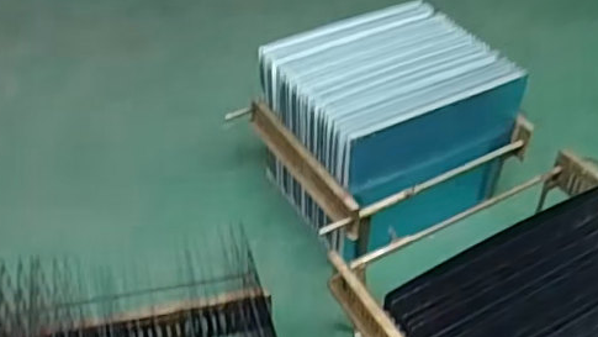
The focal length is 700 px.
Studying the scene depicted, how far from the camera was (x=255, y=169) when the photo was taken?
5.198 feet

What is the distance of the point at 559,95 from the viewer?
1934mm

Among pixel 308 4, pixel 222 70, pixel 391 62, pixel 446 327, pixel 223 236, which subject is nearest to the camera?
pixel 446 327

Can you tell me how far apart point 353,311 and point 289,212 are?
441 millimetres

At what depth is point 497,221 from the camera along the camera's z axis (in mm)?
1342

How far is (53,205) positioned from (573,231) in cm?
105.2

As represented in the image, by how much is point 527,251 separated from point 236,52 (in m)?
1.122

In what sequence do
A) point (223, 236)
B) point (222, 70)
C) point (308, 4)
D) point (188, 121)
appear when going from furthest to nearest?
point (308, 4) → point (222, 70) → point (188, 121) → point (223, 236)

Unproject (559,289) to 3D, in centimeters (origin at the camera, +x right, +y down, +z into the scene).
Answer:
(40.8, 19.0, 108.5)

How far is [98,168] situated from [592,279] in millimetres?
1051

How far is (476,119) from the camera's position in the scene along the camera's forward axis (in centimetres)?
134.9

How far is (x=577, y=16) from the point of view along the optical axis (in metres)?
2.083

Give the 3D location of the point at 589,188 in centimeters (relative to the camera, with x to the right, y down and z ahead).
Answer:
(54.3, 3.7, 128.9)

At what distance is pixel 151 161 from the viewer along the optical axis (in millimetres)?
1599

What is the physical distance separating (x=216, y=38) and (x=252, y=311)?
4.580 feet

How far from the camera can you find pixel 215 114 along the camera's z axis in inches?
66.45

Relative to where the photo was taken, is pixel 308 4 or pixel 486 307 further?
pixel 308 4

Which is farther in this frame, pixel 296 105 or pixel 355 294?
pixel 296 105

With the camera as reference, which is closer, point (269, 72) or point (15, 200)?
point (269, 72)

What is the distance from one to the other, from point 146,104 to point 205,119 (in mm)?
156

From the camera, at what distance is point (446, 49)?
4.415ft

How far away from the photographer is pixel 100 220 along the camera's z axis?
58.67 inches

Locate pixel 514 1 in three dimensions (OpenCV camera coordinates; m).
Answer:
(0.684, -0.528, 2.197)
